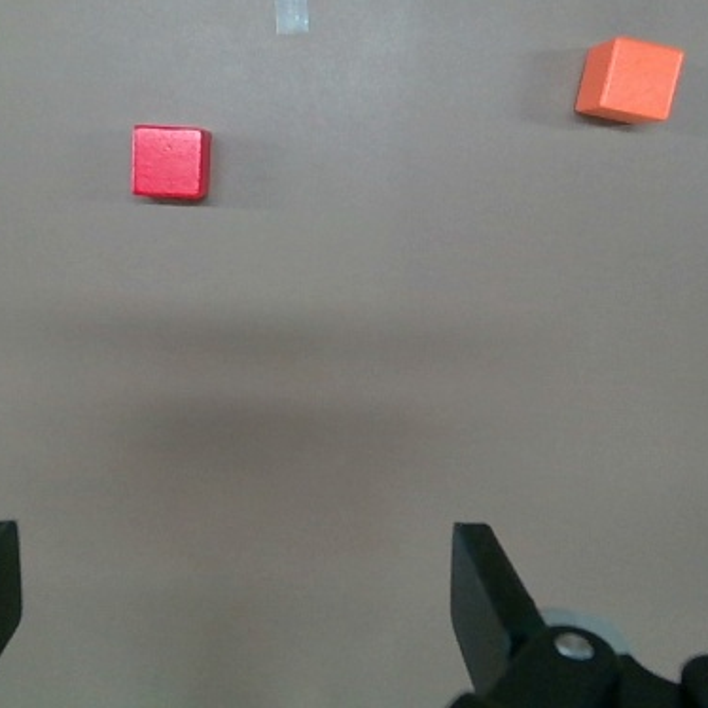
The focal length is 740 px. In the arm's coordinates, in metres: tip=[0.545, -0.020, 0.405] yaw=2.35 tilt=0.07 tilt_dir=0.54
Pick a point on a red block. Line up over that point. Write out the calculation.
Red block: at (171, 158)
Spot straight below the gripper: (280, 258)
Offset right in the picture ≈ -0.073 m
Offset up in the picture ≈ 0.079 m
Picture right, in the arm's axes = (cos(yaw), sin(yaw)) = (cos(2.35), sin(2.35)) = (-0.703, 0.711)
Picture up, in the arm's axes = (-sin(yaw), cos(yaw)) = (-0.711, -0.703)
Move = offset right * picture right + offset up * picture up = -0.073 * (-0.703, 0.711) + 0.079 * (-0.711, -0.703) = (-0.005, -0.107) m
Goal = tip + move = (0.545, -0.020) + (-0.005, -0.107) = (0.540, -0.127) m
Length of the move = sqrt((-0.005)^2 + (-0.107)^2) = 0.107 m
Lined up to begin with (within 0.02 m)? 0.107 >= 0.02, so no
